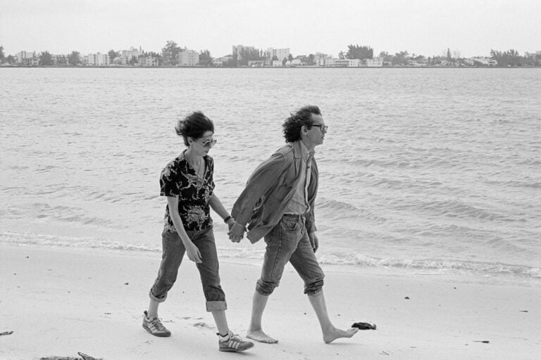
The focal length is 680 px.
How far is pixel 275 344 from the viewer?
15.2ft

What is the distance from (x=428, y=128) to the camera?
3098 cm

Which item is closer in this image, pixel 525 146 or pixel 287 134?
pixel 287 134

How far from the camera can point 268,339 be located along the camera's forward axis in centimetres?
464

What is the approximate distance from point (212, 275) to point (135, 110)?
1655 inches

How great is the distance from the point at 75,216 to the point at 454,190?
790 centimetres

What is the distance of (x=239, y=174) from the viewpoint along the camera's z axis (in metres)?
17.3

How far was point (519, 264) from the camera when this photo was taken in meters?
8.54

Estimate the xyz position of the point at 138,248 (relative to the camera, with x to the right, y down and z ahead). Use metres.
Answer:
(-1.70, 0.88, 8.78)

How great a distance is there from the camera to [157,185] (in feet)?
48.4

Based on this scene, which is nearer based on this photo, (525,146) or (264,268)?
(264,268)

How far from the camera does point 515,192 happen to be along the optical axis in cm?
1470

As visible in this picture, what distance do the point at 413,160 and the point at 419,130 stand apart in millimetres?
10609

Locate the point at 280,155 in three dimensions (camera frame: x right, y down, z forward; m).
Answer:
(0.06, -0.16, 4.46)

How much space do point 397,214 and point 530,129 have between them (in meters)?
19.5

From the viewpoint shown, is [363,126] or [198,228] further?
[363,126]

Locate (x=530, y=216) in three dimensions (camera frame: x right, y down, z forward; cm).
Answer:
(452, 64, 1188)

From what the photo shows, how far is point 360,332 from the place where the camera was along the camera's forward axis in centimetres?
513

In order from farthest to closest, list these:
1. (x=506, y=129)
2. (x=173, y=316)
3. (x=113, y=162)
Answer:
(x=506, y=129)
(x=113, y=162)
(x=173, y=316)

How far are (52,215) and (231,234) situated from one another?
25.5ft

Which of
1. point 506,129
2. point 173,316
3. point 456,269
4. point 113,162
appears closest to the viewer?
point 173,316

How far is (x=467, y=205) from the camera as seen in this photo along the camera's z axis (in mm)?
12609

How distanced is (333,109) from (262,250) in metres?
37.9
